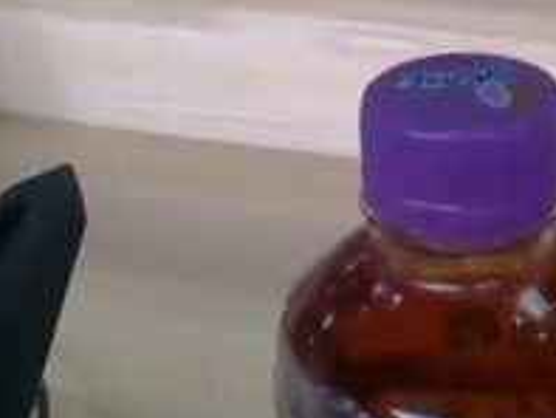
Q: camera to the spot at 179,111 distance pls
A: 0.541 meters
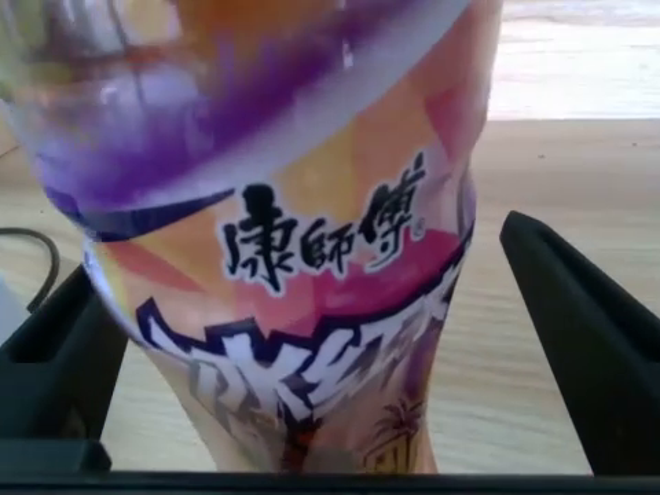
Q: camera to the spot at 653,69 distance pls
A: 0.302 meters
